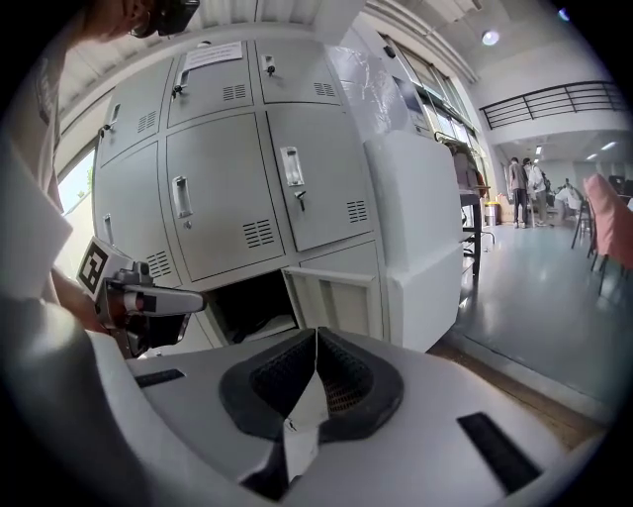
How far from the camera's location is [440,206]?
1.656 ft

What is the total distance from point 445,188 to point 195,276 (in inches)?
37.85

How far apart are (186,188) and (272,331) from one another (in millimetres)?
492

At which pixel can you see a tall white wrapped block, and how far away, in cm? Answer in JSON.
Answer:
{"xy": [416, 238], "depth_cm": 47.2}

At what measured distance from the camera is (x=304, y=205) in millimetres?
372

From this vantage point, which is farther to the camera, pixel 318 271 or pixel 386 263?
pixel 386 263

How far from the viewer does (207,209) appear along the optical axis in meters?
0.315

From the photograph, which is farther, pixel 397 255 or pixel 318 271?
pixel 397 255

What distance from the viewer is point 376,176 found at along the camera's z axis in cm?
46.3

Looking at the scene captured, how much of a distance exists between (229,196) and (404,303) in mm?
620

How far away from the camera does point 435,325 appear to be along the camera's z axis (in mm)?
573

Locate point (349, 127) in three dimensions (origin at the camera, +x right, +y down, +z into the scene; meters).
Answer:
(0.103, -0.412, 0.396)

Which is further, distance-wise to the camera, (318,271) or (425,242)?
(425,242)

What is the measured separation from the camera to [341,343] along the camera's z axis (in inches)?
3.27

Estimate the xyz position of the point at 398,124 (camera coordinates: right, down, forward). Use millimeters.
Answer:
(369, -598, 512)

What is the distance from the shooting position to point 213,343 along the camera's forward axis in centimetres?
34.9

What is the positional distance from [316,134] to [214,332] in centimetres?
63.8

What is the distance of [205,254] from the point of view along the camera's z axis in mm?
326
